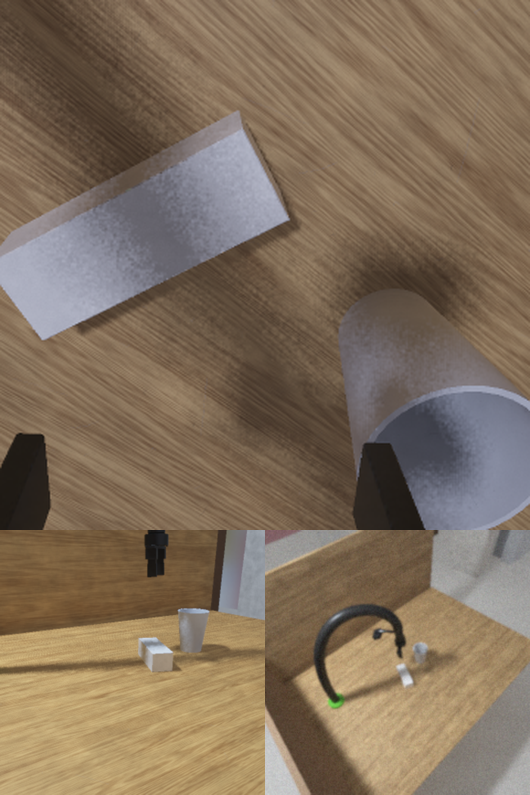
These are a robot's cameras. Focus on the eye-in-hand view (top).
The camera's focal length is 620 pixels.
How far off is the cup seen at (445, 438) from the hand's fingertips? -> 8.9 inches
